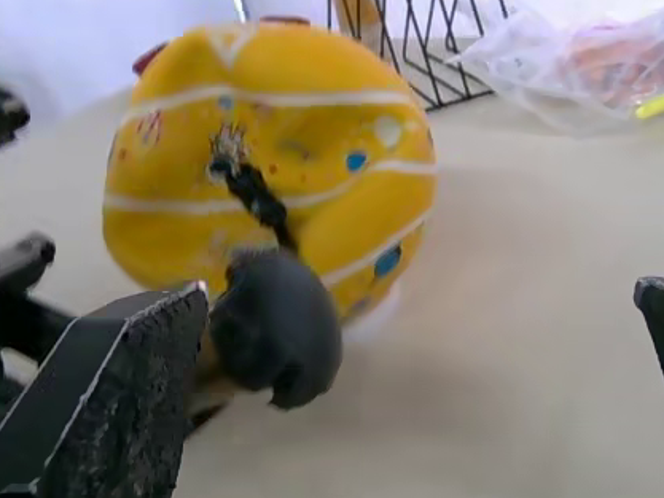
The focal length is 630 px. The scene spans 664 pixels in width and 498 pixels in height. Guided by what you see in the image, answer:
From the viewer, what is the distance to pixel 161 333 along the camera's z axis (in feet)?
0.270

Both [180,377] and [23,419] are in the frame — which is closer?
[23,419]

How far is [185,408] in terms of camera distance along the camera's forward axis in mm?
91

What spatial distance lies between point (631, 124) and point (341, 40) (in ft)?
0.900

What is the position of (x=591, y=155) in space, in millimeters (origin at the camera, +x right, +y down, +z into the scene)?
(189, -68, 445)

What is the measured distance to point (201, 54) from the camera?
309 millimetres

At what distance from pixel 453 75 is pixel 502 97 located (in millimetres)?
80

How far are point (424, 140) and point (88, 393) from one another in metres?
0.243

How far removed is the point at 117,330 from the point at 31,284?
186 mm

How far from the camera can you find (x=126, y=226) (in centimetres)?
32.6

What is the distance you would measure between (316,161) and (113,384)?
25.2cm

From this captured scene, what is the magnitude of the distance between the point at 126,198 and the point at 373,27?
0.466 metres

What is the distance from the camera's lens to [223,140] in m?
0.325

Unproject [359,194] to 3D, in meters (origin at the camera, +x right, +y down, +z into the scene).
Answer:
(0.013, -0.025, 0.287)

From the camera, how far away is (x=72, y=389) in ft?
0.211

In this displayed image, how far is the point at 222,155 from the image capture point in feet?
1.069

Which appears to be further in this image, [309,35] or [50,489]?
[309,35]

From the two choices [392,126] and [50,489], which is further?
[392,126]

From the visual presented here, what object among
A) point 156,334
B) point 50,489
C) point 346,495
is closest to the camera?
point 50,489

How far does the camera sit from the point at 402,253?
30.1 cm

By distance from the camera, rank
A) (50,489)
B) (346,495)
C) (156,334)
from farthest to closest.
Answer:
(346,495) → (156,334) → (50,489)

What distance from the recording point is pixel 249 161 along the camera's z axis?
0.326 metres

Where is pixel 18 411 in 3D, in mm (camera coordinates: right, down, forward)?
(-31, 16, 63)
